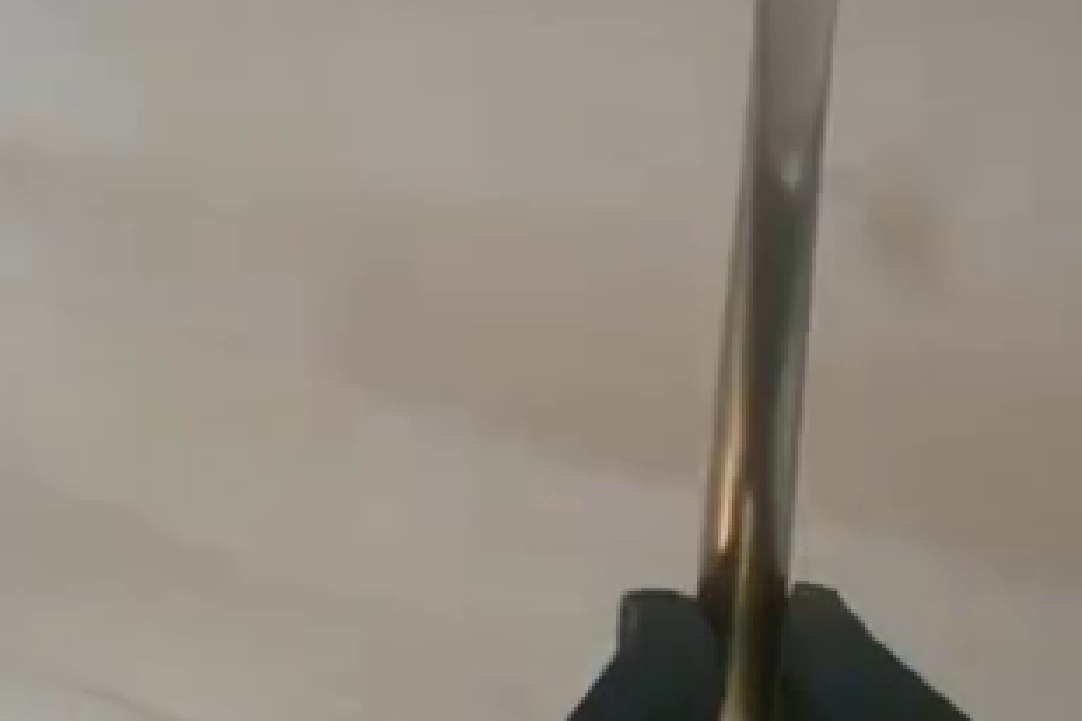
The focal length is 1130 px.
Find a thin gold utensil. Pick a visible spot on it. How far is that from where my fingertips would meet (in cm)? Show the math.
Where the fingertips would meet: pixel (743, 647), depth: about 10.9 cm
Thin gold utensil: pixel (779, 148), depth: about 20.0 cm
Forward = object depth - fingertip depth = 20.0 - 10.9 = 9.1 cm
Right of the fingertips: about 1.5 cm
Down from the fingertips: about -7.3 cm
Distance = sqrt(forward^2 + right^2 + down^2) = sqrt(9.1^2 + 1.5^2 + (-7.3)^2) = 11.8 cm
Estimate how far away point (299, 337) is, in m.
0.262
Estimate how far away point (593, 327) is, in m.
0.223
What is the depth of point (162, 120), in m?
0.278
